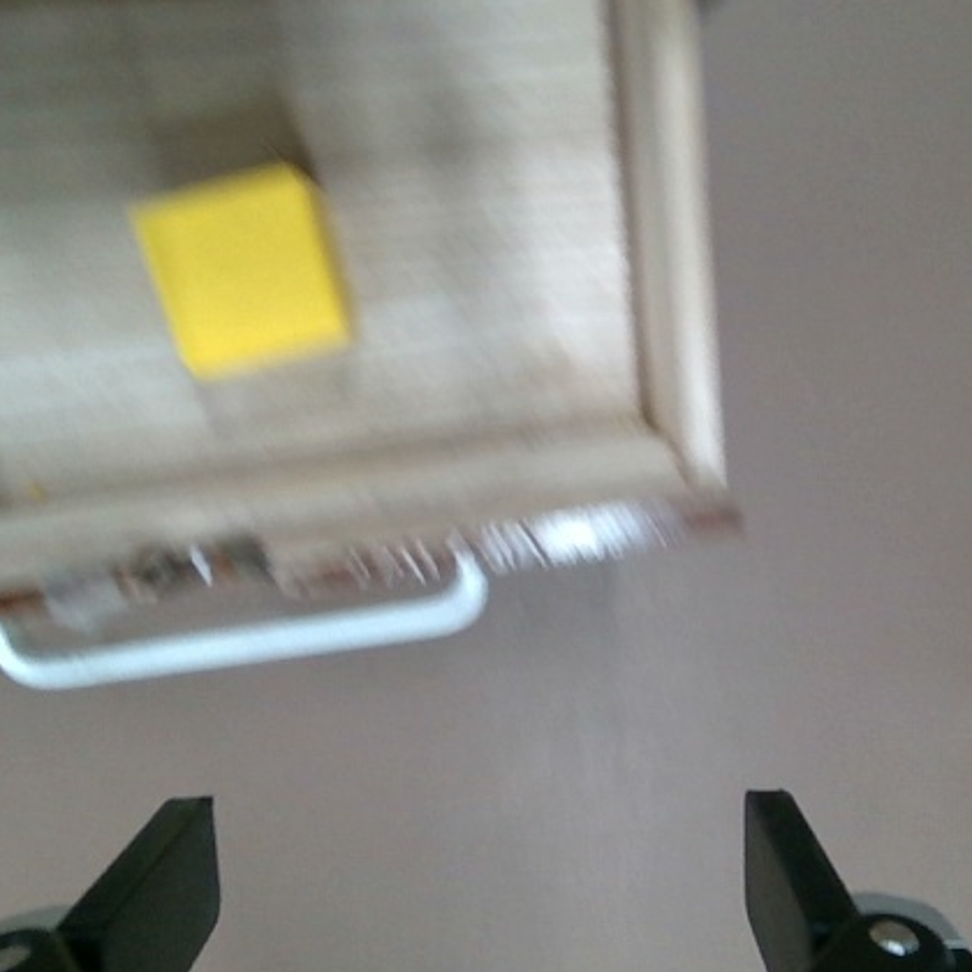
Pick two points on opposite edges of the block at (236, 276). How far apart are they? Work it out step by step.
Actual size ≈ 5.2 cm
Opposite edges: (161, 300), (331, 247)
Apparent size = √((331 - 161)² + (300 - 247)²) = 178 px
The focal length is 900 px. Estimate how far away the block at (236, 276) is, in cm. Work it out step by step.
Distance = focal length × actual size / apparent size = 900 × 5.2 / 178 = 26.3 cm
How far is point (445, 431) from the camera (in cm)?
32.3
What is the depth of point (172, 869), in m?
0.131
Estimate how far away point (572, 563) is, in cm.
45.8
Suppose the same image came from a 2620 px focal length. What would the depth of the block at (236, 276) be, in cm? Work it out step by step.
Distance = focal length × actual size / apparent size = 2620 × 5.2 / 178 = 76.5 cm
